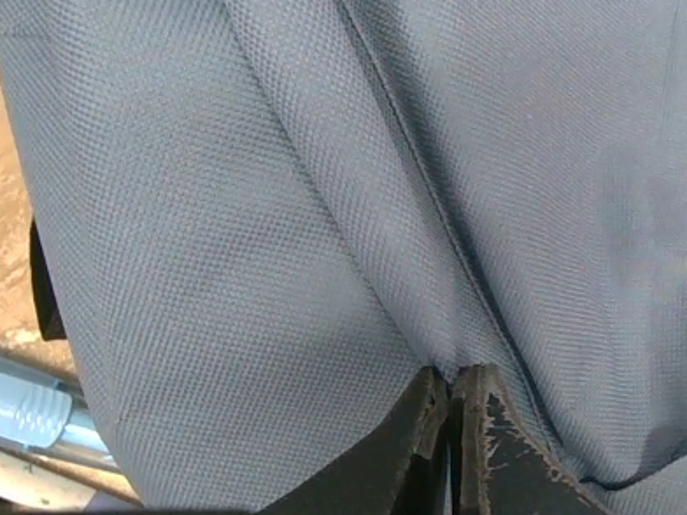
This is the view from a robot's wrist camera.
Prompt: Can you tell how far pixel <439, 111> is from the camera in cm? Don't use digits.
Response: Fifteen centimetres.

Prompt: How far from the camera would you say pixel <591, 247> is in cm? Don't use digits.
Response: Sixteen centimetres.

Prompt: Let me check the distance from pixel <144, 97> to pixel <389, 60>. [cm] Don't use digits.
Response: Five centimetres.

Prompt: From where this photo was taken, how far away is pixel <144, 97> in cm? Don't use digits.
Response: Fifteen centimetres.

Prompt: What depth would a depth sensor at the camera report for pixel <389, 60> in cm? Don't use digits.
Response: Fifteen centimetres.

Prompt: Let me know whether pixel <219, 258> is farther from the camera than 7.7 centimetres.
Response: Yep.

Prompt: What's the camera's distance to pixel <474, 284> in cm? Don't use digits.
Response: Fifteen centimetres.

